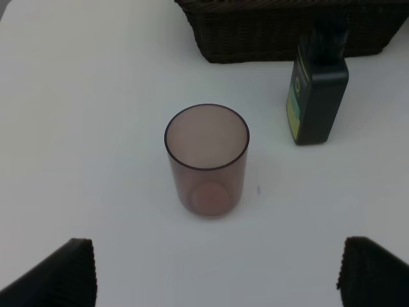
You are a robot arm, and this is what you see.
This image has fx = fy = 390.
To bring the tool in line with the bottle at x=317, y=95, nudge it right.
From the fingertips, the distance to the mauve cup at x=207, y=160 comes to 259 millimetres.
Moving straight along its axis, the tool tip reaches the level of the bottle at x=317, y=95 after 244 millimetres.
